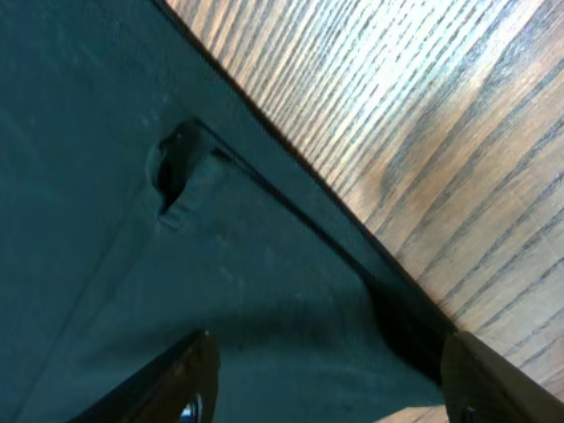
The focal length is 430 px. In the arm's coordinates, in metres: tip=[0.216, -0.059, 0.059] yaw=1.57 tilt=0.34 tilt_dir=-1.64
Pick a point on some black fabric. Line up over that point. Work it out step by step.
Black fabric: pixel (76, 270)
Where the gripper would land: (394, 220)
Gap right in the picture ≈ -0.174 m
Gap up in the picture ≈ -0.062 m
Picture right, in the arm's axes = (cos(yaw), sin(yaw)) = (cos(1.57), sin(1.57)) = (0.001, 1.000)
Picture up, in the arm's axes = (-sin(yaw), cos(yaw)) = (-1.000, 0.001)
Move = gap right × picture right + gap up × picture up = -0.174 × (0.001, 1.000) + (-0.062) × (-1.000, 0.001) = (0.062, -0.174) m
New position = tip + move = (0.216, -0.059) + (0.062, -0.174) = (0.278, -0.233) m
Length of the move = √(0.062² + (-0.174)²) = 0.185 m
Lined up before the move (within 0.02 m)? 0.185 ≥ 0.02, so no
